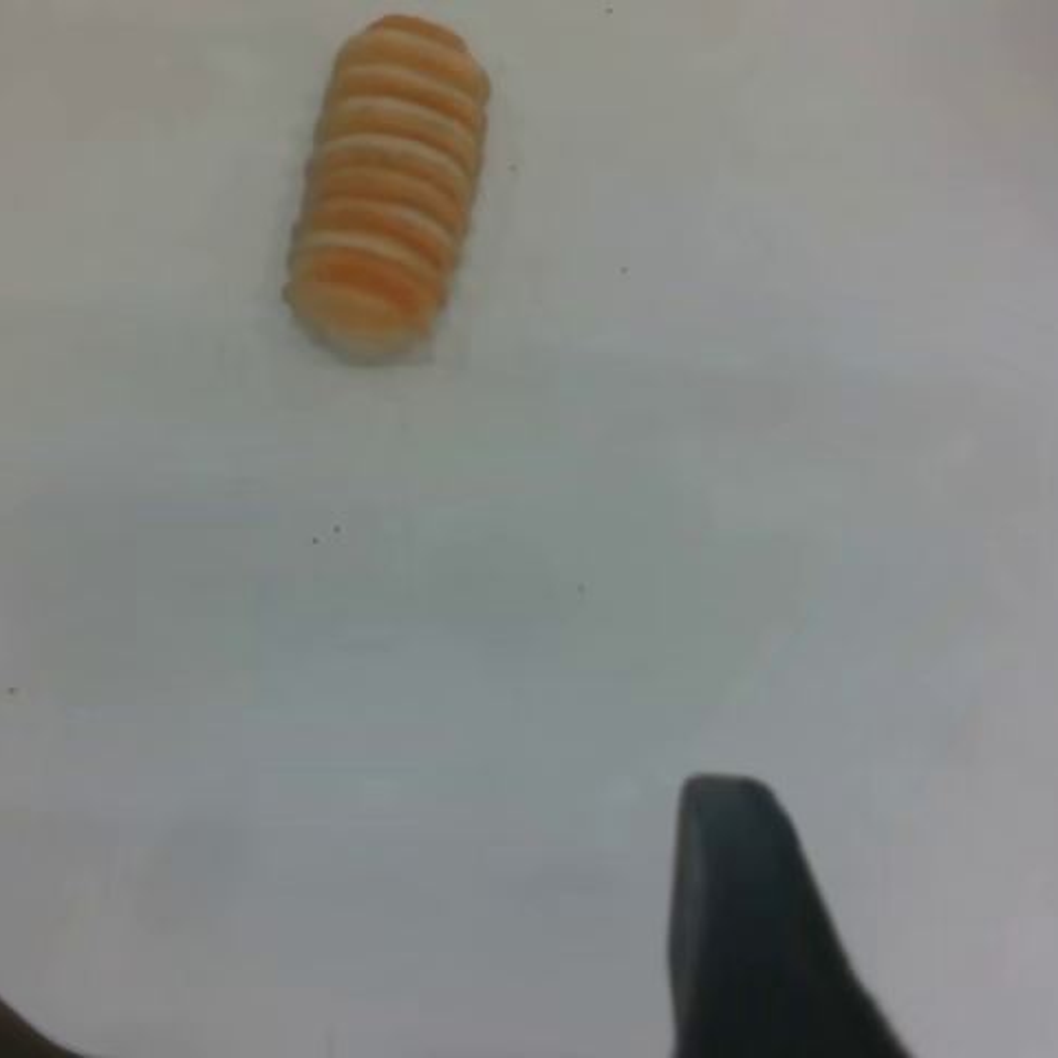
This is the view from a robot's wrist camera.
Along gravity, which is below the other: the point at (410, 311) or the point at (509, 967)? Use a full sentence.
The one that's lower is the point at (509, 967).
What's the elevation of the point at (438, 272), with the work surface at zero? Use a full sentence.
Relative to the work surface, the height of the point at (438, 272) is 2.9 centimeters.
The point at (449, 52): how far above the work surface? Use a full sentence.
The point at (449, 52) is 3.4 centimeters above the work surface.
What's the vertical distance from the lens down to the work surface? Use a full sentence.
The lens's height over the work surface is 42.3 centimeters.
